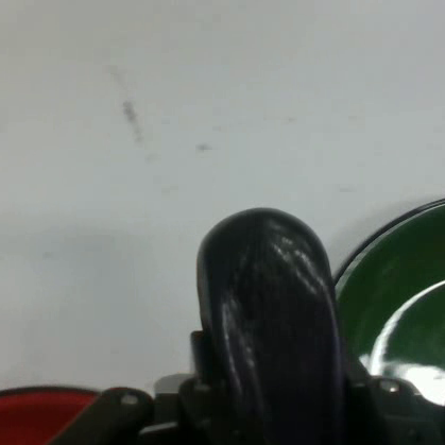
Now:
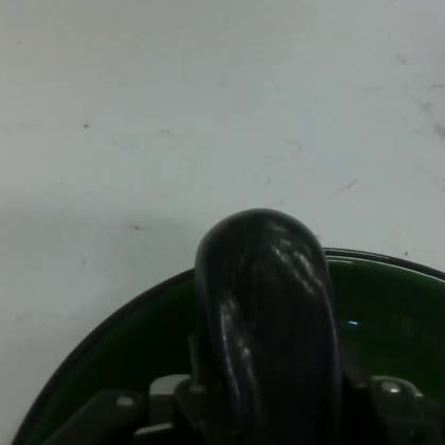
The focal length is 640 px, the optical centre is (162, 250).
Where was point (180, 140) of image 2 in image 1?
[362, 120]
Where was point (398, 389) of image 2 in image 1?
on the gripper
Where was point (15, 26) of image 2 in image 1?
[219, 47]
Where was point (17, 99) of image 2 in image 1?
[235, 101]
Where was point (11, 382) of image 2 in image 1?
hidden
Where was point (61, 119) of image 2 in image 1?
[270, 113]
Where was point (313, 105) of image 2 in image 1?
out of view
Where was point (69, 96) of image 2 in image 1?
[272, 95]
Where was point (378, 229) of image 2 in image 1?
out of view
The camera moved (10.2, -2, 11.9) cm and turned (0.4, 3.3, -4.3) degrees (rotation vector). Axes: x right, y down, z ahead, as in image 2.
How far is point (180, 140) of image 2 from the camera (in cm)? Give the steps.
Match in image 1: (362, 120)
Lens distortion: small
Corrected for the turn = (362, 120) rotated by (-0.4, -3.3, 4.3) degrees = (331, 140)
Shift in x = 331 - 180 = 151 px
Pixels from centre = 331 - 162 = 169 px
Depth = (focal length * move right - pixels from centre * move ahead) / shift = (640 * 10.2 - 169 * 11.9) / 151 = (6528 - 2011.1) / 151 = 4516.9 / 151 = 29.9 cm
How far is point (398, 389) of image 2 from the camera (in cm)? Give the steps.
Match in image 1: it moves with the camera, so can't triangulate
Estimated depth: about 13.8 cm
